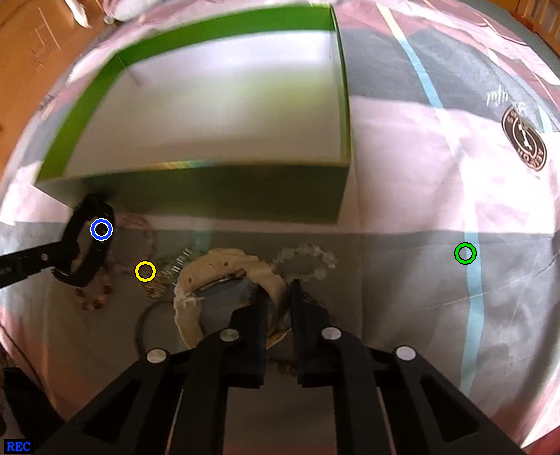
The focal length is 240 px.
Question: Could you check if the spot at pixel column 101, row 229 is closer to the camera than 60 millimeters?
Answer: nope

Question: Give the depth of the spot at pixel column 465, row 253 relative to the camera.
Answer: 142 millimeters

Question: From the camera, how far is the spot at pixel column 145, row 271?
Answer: 172 millimeters

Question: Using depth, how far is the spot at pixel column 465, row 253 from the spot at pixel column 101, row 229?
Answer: 267 millimeters

